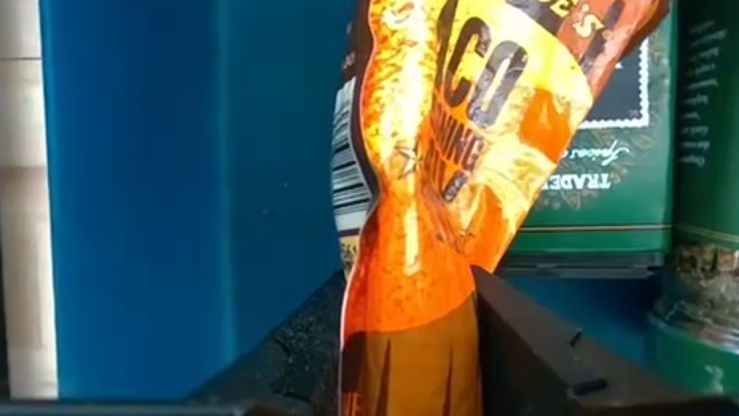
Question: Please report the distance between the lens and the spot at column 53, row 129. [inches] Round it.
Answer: Depth: 4 in.

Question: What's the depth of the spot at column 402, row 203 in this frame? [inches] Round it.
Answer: Maybe 3 in.

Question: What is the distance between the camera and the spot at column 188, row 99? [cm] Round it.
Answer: About 15 cm from the camera.

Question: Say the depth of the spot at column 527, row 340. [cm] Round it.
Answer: 7 cm or so.

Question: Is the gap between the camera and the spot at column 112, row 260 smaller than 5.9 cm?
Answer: nope

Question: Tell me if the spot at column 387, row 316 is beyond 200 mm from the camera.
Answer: nope

